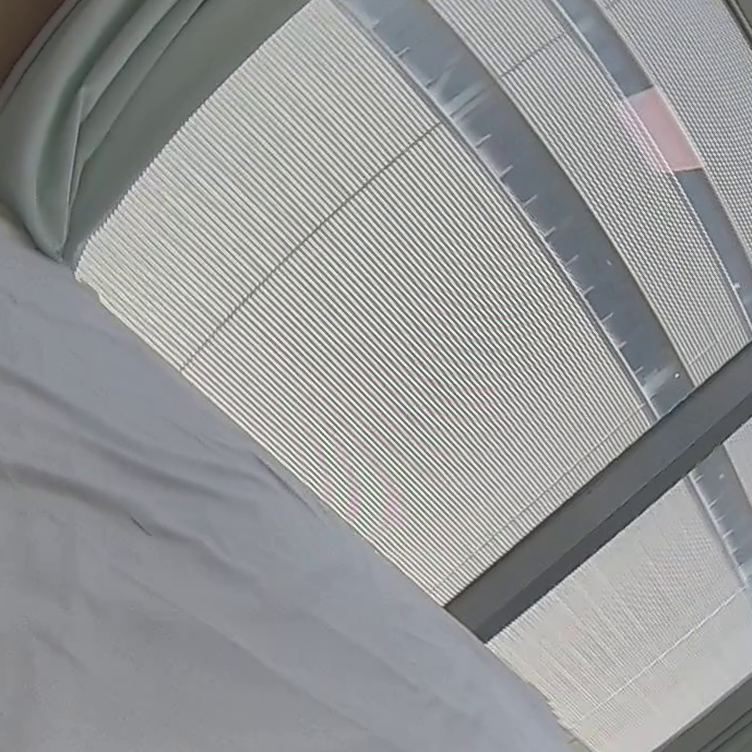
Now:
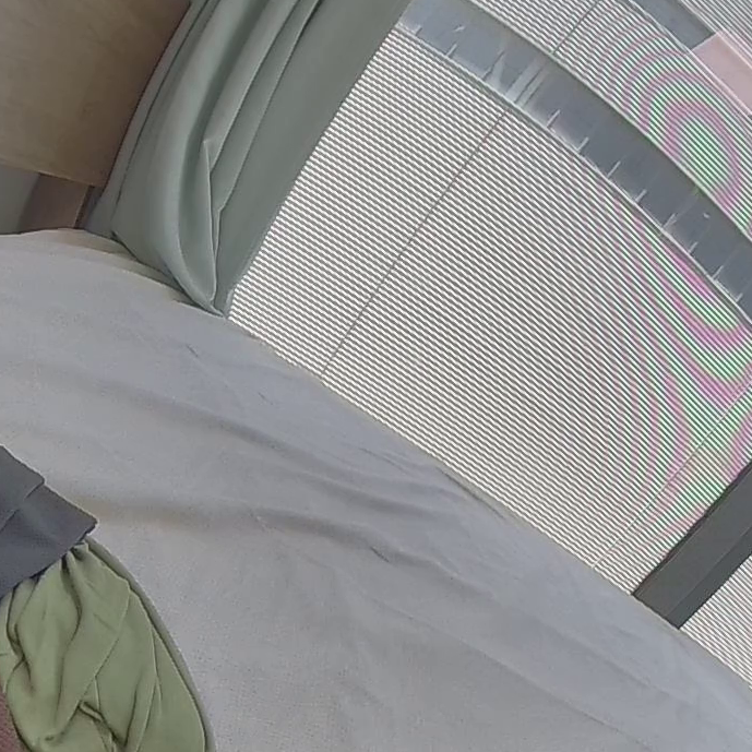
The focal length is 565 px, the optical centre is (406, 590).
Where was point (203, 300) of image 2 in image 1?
[50, 249]
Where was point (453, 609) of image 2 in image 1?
[207, 587]
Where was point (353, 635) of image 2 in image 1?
[74, 596]
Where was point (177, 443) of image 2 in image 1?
out of view
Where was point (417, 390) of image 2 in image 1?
[254, 372]
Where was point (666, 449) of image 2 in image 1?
[494, 467]
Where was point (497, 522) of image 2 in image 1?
[304, 513]
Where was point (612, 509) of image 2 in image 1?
[435, 518]
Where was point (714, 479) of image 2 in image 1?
[539, 503]
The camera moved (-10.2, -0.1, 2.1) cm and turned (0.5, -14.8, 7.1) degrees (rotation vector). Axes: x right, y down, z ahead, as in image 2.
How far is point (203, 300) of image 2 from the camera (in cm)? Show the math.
In image 1: (50, 249)
Lens distortion: too large to triangulate
Estimated depth ≈ 92.6 cm
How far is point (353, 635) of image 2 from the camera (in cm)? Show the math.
In image 1: (74, 596)
Lens distortion: too large to triangulate
Estimated depth ≈ 42.7 cm
